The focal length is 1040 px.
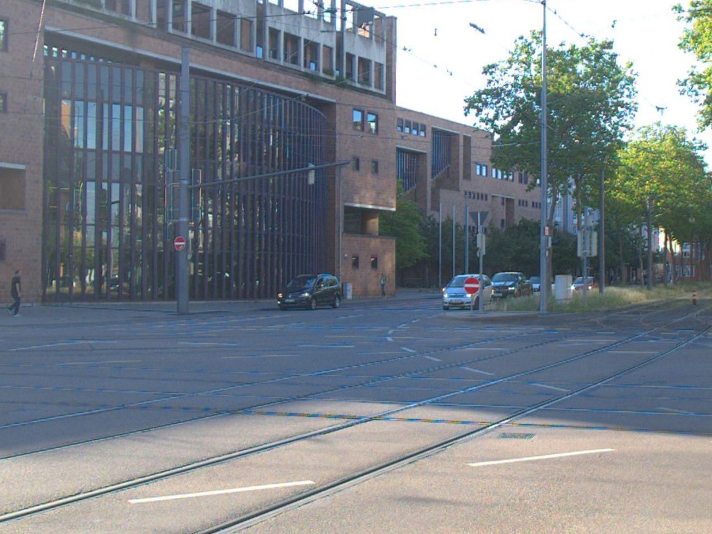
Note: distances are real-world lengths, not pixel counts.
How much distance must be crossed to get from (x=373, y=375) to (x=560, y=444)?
7.65m

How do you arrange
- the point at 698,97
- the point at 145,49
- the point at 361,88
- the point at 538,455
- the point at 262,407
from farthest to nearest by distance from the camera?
1. the point at 361,88
2. the point at 145,49
3. the point at 698,97
4. the point at 262,407
5. the point at 538,455

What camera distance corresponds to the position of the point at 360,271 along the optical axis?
2921 inches

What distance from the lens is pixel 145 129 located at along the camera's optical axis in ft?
180

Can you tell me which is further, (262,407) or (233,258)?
(233,258)

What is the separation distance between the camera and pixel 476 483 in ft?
26.6

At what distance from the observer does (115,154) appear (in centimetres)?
5399

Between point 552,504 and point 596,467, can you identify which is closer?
point 552,504

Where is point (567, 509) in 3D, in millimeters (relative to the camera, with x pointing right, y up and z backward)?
(1461, -1595, -7103)

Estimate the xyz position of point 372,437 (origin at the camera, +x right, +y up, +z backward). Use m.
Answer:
(0.17, -1.64, -10.54)

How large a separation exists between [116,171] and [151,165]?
6.07 feet

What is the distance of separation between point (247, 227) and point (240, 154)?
12.8 feet

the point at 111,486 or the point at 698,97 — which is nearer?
the point at 111,486

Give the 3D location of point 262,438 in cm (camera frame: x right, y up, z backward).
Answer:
(-93, -163, -1056)

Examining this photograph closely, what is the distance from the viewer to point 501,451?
952 cm

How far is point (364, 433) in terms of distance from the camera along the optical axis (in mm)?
10779

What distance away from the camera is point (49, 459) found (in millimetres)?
9677

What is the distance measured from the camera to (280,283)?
62.0 m

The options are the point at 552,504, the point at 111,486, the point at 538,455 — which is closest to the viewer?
the point at 552,504

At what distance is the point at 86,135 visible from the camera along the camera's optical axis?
53.2m

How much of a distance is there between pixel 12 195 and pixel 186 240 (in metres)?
9.63

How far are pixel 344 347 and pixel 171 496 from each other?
16675 millimetres

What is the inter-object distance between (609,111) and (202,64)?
23.6m
